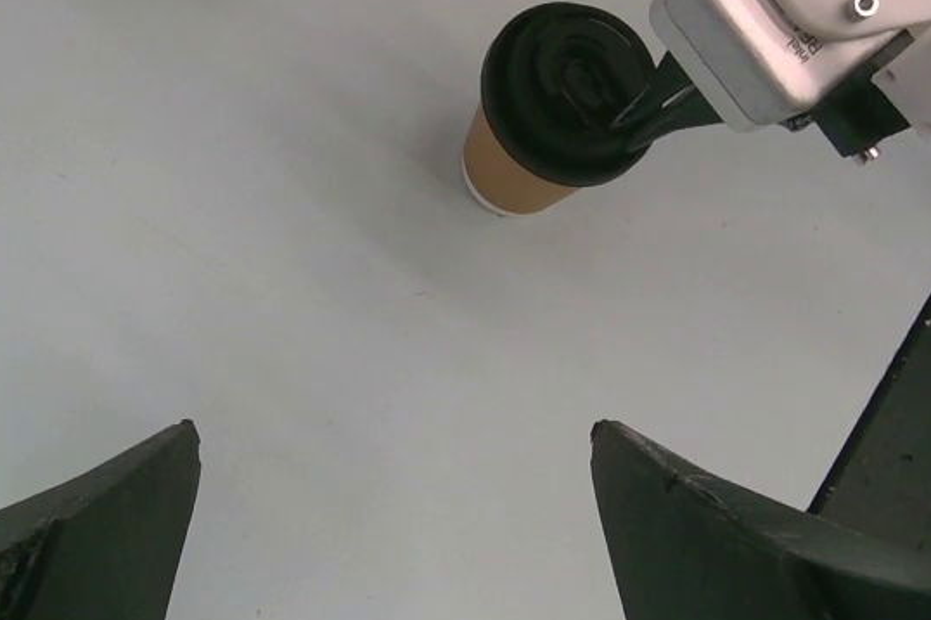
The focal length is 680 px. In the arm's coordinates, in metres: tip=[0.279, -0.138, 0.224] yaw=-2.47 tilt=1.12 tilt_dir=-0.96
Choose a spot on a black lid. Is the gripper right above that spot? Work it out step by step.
Black lid: pixel (565, 64)
Spot straight below the gripper: (348, 487)
Offset right in the image ≈ 0.093 m
Offset up in the image ≈ 0.184 m
Image right, in the arm's axes = (cos(yaw), sin(yaw)) = (cos(-2.47), sin(-2.47)) = (-0.783, -0.622)
Image up, in the arm's axes = (-sin(yaw), cos(yaw)) = (0.622, -0.783)
Move = offset right × image right + offset up × image up = 0.093 × (-0.783, -0.622) + 0.184 × (0.622, -0.783) = (0.042, -0.202) m
New position = tip + move = (0.279, -0.138) + (0.042, -0.202) = (0.321, -0.340) m
Length of the move = √(0.042² + (-0.202)²) = 0.206 m
Lined up (within 0.02 m)? 0.206 ≥ 0.02, so no
